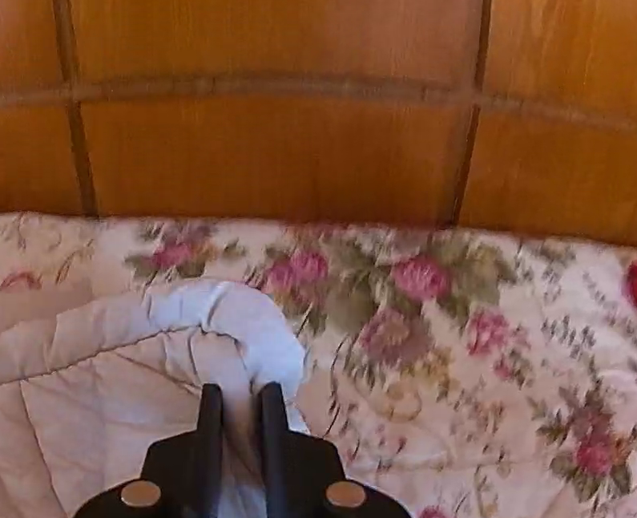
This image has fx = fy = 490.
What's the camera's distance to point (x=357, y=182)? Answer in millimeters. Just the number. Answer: 507
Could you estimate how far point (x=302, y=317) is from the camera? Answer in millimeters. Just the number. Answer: 375
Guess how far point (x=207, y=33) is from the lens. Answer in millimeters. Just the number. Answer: 407
